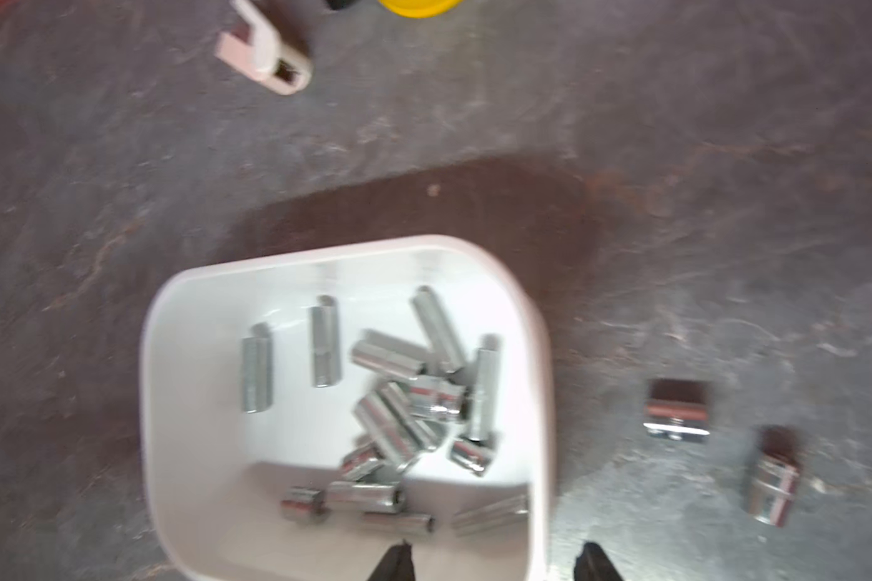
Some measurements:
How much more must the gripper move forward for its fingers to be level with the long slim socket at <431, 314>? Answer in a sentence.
Moving straight along its axis, the tool tip reaches the level of the long slim socket at <431, 314> after 15.5 centimetres.
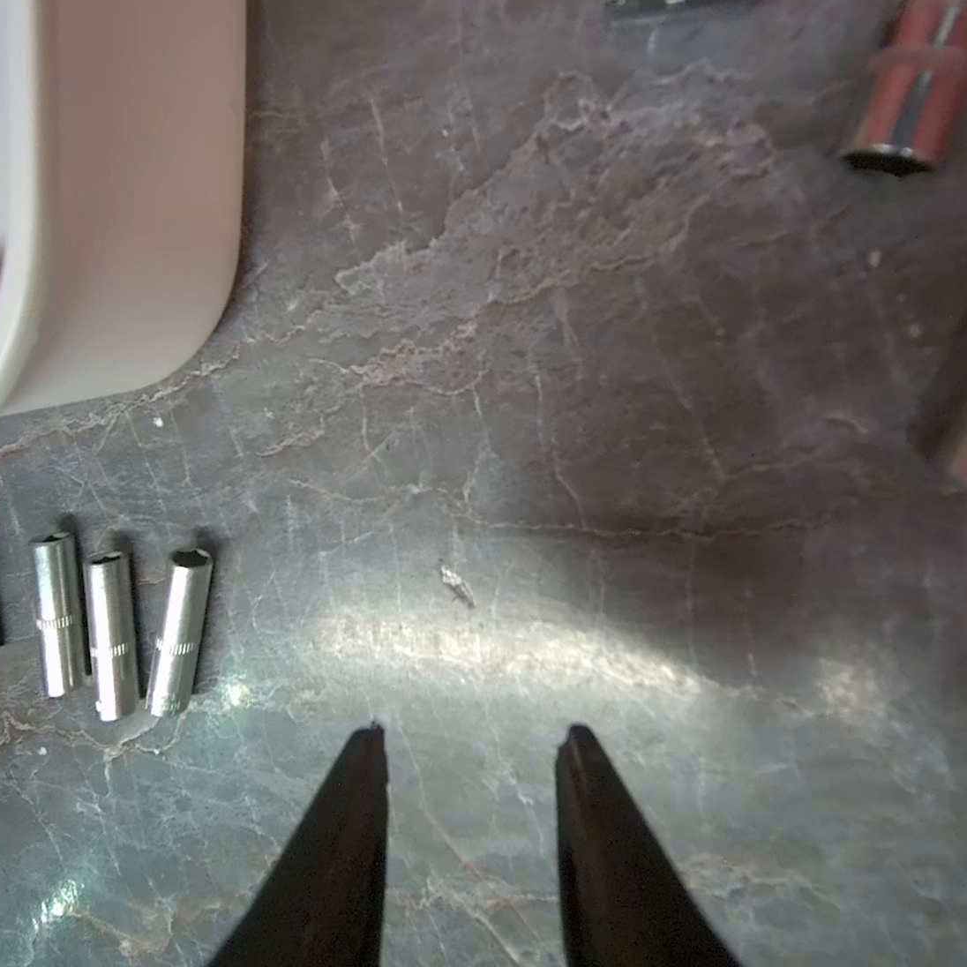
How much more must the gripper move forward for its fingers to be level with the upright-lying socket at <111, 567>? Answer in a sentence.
Moving straight along its axis, the tool tip reaches the level of the upright-lying socket at <111, 567> after 7.7 centimetres.
